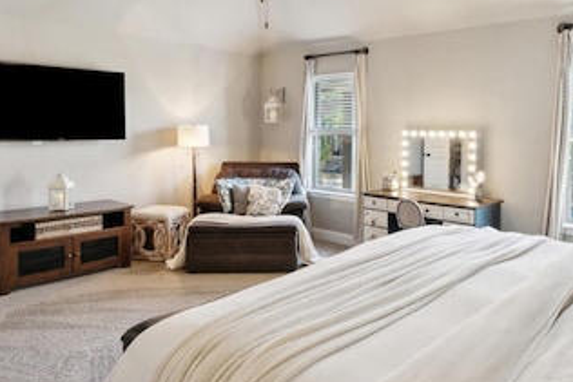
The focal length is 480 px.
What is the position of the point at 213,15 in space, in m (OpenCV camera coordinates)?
(-0.81, -2.08, 5.70)

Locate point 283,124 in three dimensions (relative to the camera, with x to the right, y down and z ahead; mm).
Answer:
(16, -952, 6682)

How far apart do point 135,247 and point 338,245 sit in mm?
2277

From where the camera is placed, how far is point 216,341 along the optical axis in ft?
4.91

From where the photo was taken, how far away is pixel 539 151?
4130mm

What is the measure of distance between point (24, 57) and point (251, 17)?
7.77 feet

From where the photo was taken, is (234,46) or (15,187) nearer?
(15,187)

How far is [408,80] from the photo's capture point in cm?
516

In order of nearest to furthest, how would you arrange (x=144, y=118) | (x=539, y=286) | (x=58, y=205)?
(x=539, y=286) → (x=58, y=205) → (x=144, y=118)

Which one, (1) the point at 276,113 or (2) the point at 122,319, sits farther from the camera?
(1) the point at 276,113

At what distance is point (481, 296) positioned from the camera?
5.79 feet

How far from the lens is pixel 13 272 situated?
4663 millimetres

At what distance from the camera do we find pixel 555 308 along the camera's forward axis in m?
1.49

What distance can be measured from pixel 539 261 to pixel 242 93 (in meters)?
5.22

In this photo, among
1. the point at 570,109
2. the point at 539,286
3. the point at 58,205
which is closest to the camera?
the point at 539,286

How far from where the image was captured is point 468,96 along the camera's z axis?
4637mm

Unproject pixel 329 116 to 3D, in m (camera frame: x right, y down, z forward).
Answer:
(0.60, -1.00, 6.23)

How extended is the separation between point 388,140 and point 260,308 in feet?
13.4

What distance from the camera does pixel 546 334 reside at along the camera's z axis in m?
1.38

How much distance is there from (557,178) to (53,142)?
496 centimetres

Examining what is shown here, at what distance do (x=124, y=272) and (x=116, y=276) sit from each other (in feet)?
0.37

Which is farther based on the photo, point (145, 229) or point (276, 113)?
point (276, 113)

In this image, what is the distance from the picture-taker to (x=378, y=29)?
526cm
